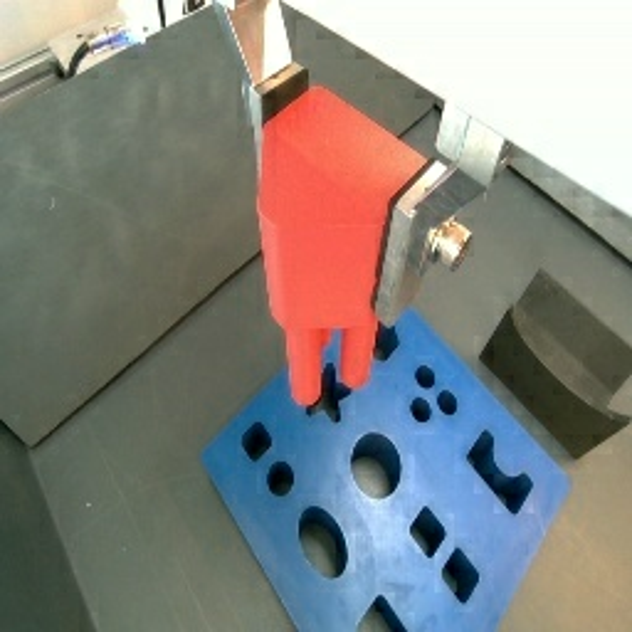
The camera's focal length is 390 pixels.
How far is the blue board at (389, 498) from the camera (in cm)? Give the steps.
Physical size: about 23.2 cm
Opposite edges: (282, 598), (496, 400)
Size in pixels = sqrt((496 - 282)^2 + (598 - 400)^2) = 292 px
Distance = focal length * physical size / size in pixels = 390 * 23.2 / 292 = 31.0 cm
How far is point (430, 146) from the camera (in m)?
0.591
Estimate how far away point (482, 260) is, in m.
0.500
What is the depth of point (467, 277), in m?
0.488
